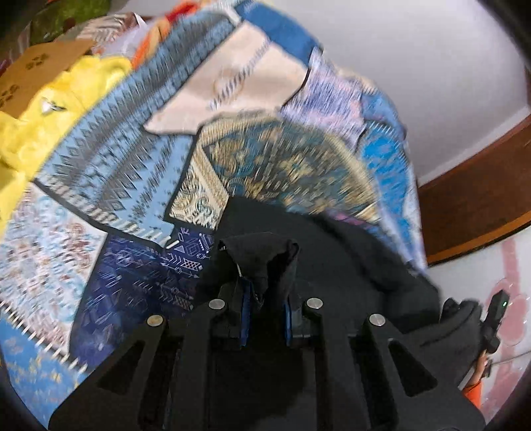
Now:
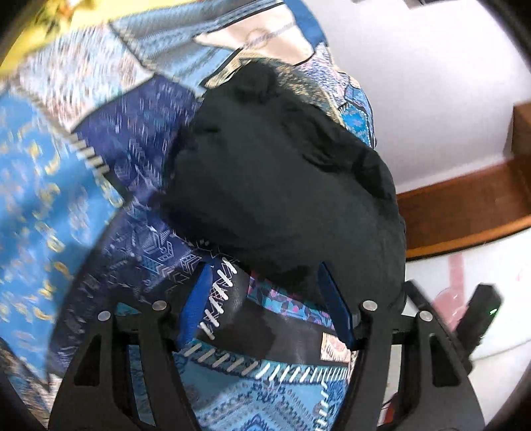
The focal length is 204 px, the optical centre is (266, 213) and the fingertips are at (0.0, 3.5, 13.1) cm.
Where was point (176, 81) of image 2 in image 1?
[133, 230]
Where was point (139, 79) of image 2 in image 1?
[94, 251]
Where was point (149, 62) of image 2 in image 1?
[97, 213]
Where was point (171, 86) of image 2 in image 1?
[128, 246]
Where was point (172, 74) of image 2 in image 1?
[126, 218]
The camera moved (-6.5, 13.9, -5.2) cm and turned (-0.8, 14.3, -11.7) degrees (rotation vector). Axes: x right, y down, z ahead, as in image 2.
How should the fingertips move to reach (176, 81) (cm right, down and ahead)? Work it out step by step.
In image 1: (133, 230)
Lens distortion: large, but it has little effect on this depth
Without the rotation = (133, 230) rotated by (0.8, -14.3, 11.7) degrees = (44, 191)
Disparity in x = 44 - 176 = -132 px
Pixels from centre = 44 - 266 = -222 px
Depth = (focal length * move right - pixels from centre * move ahead) / disparity = (204 * (-6.5) - (-222) * (-5.2)) / (-132) = (-1326 - 1154.4) / (-132) = -2480.4 / (-132) = 18.8 cm
Right of the camera ~ -10.7 cm
Down from the camera ~ -15.8 cm
Offset = (right, down, depth) - fingertips = (-10.7, -15.8, 18.8) - (0.0, 3.5, 13.1) = (-10.7, -19.3, 5.7) cm
Would closing now pinch that exact spot? no
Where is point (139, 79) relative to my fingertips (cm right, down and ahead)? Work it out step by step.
In image 1: (94, 251)
Lens distortion: too large to triangulate
Estimated depth ~ 14.7 cm
Right of the camera ~ -13.2 cm
Down from the camera ~ -14.0 cm
Offset = (right, down, depth) - fingertips = (-13.2, -14.0, 14.7) - (0.0, 3.5, 13.1) = (-13.2, -17.5, 1.6) cm
Would closing now pinch that exact spot? no
